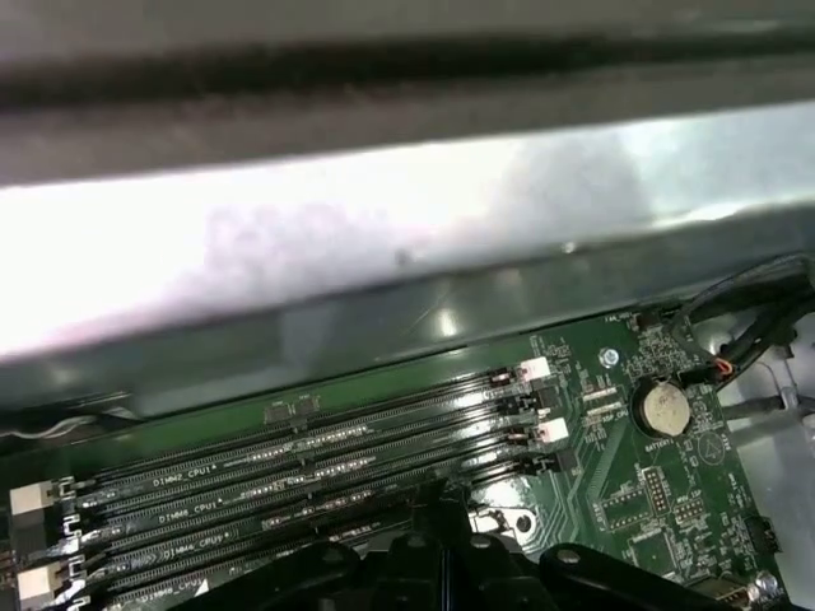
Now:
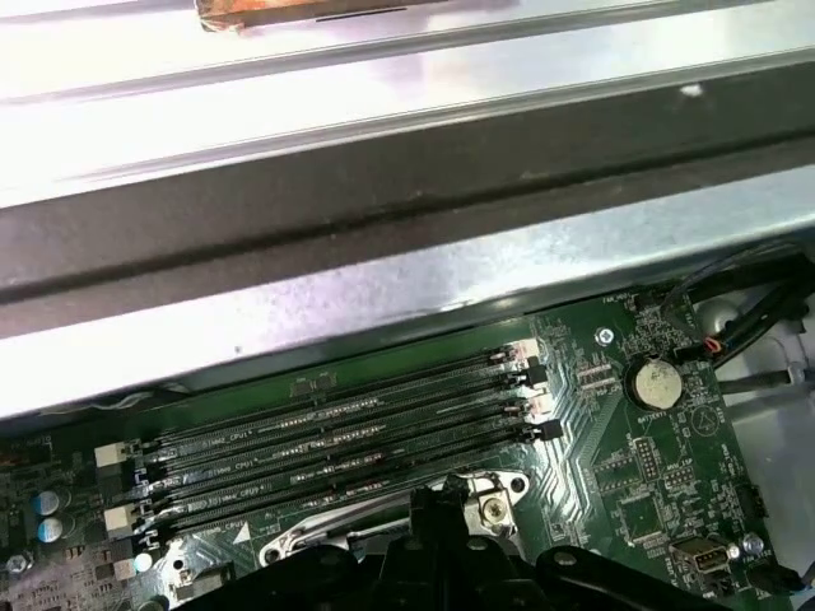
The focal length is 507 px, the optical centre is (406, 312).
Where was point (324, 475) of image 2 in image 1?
[303, 517]
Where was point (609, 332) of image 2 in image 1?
[613, 353]
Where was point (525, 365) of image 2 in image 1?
[529, 388]
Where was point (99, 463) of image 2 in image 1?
[16, 510]
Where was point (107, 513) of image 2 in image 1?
[22, 576]
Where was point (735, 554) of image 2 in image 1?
[755, 595]
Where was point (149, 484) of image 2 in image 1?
[82, 535]
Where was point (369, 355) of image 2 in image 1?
[358, 375]
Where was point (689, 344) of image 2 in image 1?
[692, 366]
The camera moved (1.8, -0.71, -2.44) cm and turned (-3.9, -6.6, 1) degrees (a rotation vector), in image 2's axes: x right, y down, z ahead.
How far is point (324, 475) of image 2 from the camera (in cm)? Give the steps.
In image 1: (303, 517)
Lens distortion: small
Without the rotation = (303, 517) rotated by (3.9, 6.6, -1) degrees = (368, 476)
Parallax in x = 368 - 324 = 44 px
Pixels from centre = 368 - 406 = -38 px
Depth = (focal length * move right - pixels from centre * move ahead) / parallax = (507 * 1.8 - (-38) * (-2.44)) / 44 = (912.6 - 92.72) / 44 = 819.88 / 44 = 18.6 cm
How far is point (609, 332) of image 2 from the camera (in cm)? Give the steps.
In image 1: (613, 353)
Lens distortion: small
Without the rotation = (613, 353) rotated by (3.9, 6.6, -1) degrees = (685, 315)
Parallax in x = 685 - 609 = 76 px
Pixels from centre = 685 - 406 = 279 px
Depth = (focal length * move right - pixels from centre * move ahead) / parallax = (507 * 1.8 - 279 * (-2.44)) / 76 = (912.6 - (-680.76)) / 76 = 1593.36 / 76 = 21.0 cm
